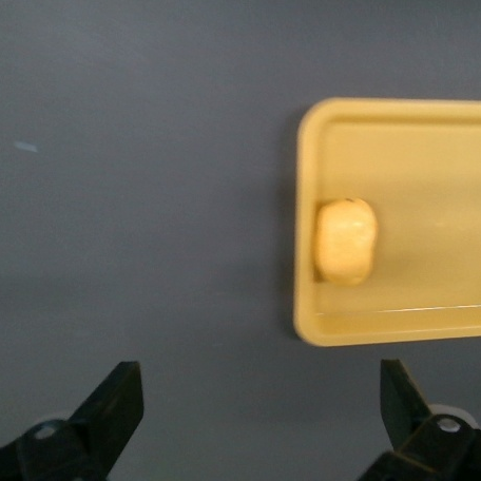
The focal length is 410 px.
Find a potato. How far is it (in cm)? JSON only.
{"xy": [346, 239], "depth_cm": 39.1}
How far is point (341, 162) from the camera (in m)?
0.42
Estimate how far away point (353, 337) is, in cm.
45.5
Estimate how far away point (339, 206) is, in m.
0.40
